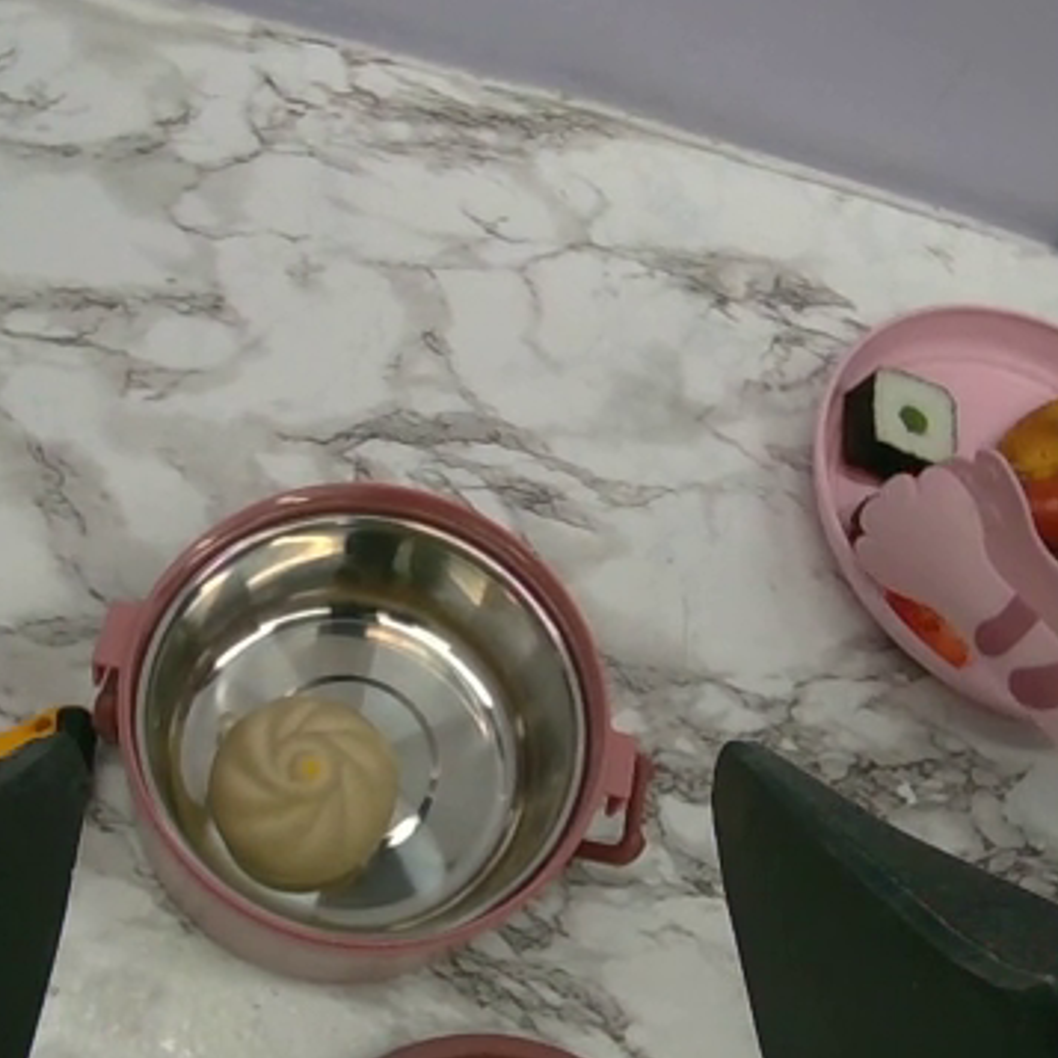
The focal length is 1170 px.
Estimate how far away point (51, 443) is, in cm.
42.6
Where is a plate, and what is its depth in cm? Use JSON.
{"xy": [1003, 363], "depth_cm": 52.7}
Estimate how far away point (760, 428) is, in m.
0.495
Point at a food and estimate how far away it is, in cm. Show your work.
Location: (303, 783)
Edge pixels: (302, 697), (302, 890)
Apparent size = 890 - 697 = 193 px
Real size ≈ 5.9 cm
Distance = focal length × real size / apparent size = 1170 × 5.9 / 193 = 35.8 cm
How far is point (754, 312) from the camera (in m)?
0.523
